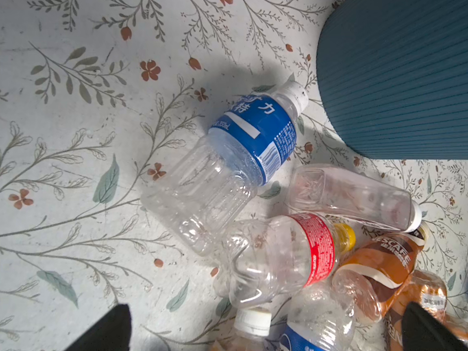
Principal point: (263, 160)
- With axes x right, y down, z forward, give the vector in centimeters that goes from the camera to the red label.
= (4.5, 5.4, 24.5)
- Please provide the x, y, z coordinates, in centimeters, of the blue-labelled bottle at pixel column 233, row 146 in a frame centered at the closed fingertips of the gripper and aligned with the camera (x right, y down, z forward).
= (-2.3, -6.2, 11.1)
